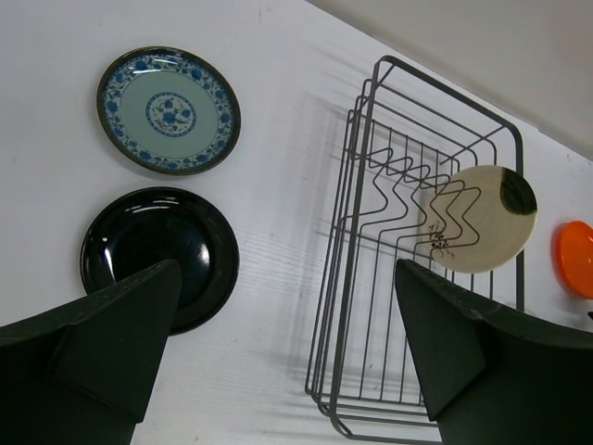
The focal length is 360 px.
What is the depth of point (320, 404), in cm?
35.8
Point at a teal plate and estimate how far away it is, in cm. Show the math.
Pixel: (170, 113)
Opposite edges: (98, 111), (239, 111)
Size in the image = 239 - 98 = 141 px
Physical size ≈ 14.9 cm
Depth = focal length * physical size / size in the image = 360 * 14.9 / 141 = 38.0 cm
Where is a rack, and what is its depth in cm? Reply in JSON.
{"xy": [414, 132], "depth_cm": 56.9}
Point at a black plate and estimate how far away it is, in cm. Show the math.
Pixel: (155, 224)
Opposite edges: (94, 220), (233, 288)
Size in the image = sqrt((233 - 94)^2 + (288 - 220)^2) = 155 px
Physical size ≈ 15.1 cm
Depth = focal length * physical size / size in the image = 360 * 15.1 / 155 = 35.1 cm
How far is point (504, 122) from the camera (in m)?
0.49
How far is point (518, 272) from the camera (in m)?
0.45
